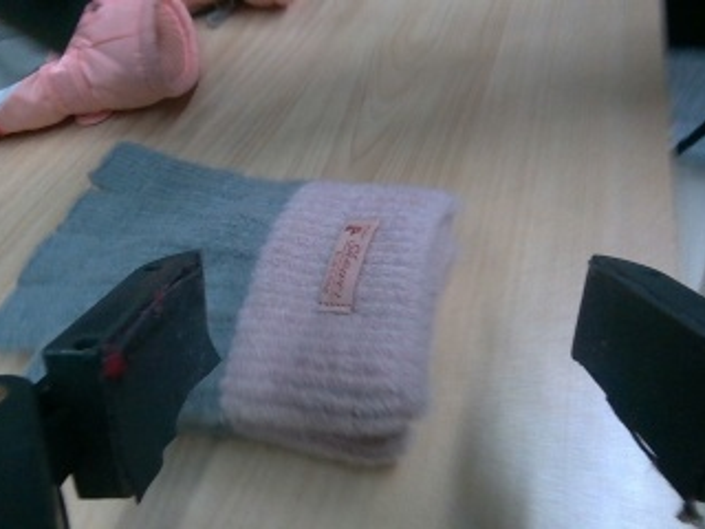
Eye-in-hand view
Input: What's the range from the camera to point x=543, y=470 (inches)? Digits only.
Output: 5.0
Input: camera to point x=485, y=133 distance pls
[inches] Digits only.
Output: 8.4
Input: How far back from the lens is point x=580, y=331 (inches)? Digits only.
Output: 3.8
